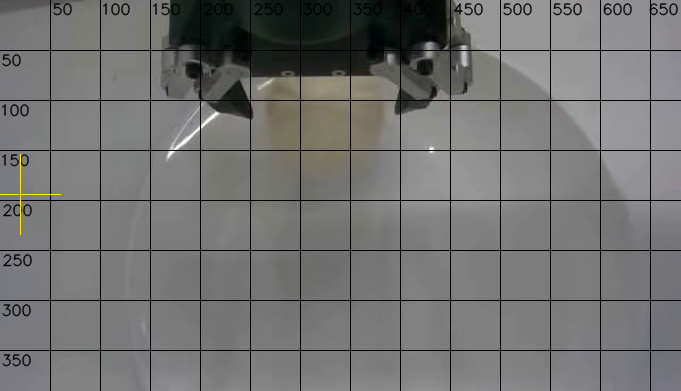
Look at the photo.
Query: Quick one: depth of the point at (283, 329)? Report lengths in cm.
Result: 23.0 cm
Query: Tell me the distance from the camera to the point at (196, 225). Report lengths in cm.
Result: 24.7 cm
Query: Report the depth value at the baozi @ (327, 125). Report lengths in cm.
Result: 25.2 cm
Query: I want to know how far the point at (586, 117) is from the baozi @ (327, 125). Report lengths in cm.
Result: 17.3 cm
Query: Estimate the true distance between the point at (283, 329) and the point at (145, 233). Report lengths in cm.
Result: 11.7 cm
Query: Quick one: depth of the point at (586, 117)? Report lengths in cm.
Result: 22.9 cm
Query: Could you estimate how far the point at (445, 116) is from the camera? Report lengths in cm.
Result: 24.0 cm
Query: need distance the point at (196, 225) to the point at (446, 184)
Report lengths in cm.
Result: 17.5 cm
